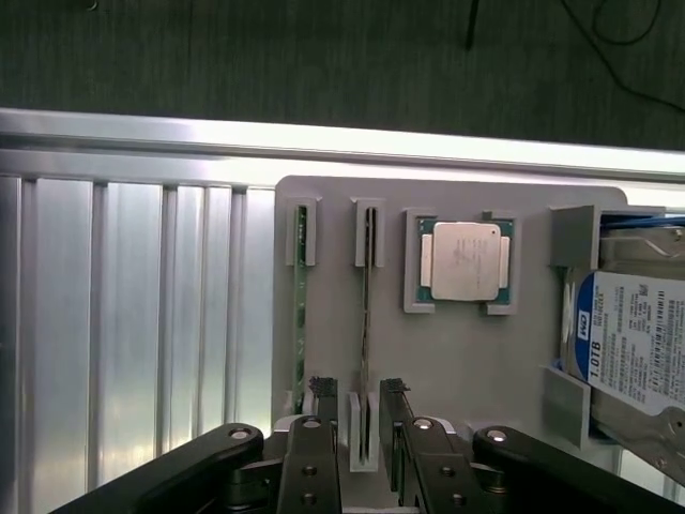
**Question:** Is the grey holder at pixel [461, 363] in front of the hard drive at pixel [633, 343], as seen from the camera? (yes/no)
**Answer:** no

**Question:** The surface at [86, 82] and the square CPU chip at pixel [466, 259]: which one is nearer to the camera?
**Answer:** square CPU chip at pixel [466, 259]

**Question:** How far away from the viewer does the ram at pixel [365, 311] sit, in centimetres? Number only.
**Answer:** 23.5

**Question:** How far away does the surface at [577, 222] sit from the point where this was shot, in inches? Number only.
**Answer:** 8.7

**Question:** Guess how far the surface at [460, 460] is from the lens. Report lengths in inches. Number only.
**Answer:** 3.4

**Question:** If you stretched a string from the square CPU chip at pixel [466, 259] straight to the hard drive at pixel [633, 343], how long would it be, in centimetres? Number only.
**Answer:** 8.5

